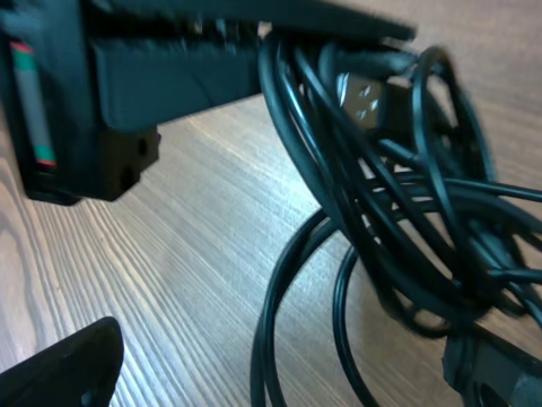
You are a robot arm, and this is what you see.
The distance from the camera to point (x=108, y=51) comes out to 3.2 inches.
The distance from the camera to point (x=51, y=225) comes out to 16.8 inches.
The distance from the camera to point (x=251, y=121) comes out to 14.5 inches.
The distance from the camera to point (x=177, y=123) comes out to 16.5 inches.
The distance from the camera to point (x=7, y=91) comes out to 3.5 inches.
The distance from the camera to point (x=385, y=266) comes out to 3.6 inches.
Point (x=401, y=273) has a depth from the camera of 3.6 inches.
